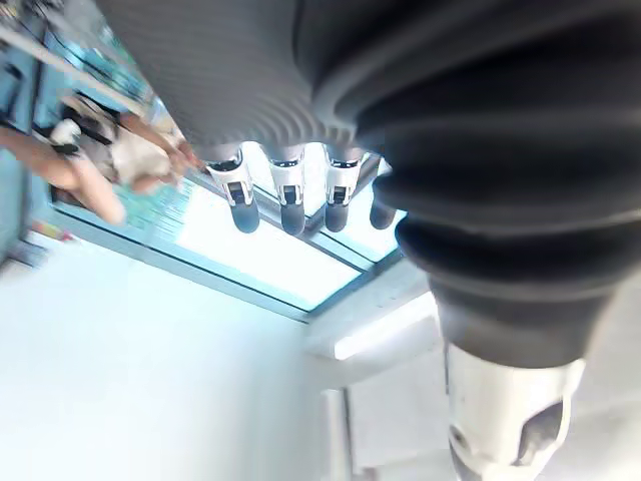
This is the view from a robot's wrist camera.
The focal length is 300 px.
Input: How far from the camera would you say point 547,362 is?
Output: 0.082 meters
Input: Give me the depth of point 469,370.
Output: 0.100 meters
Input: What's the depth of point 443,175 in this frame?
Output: 0.063 meters
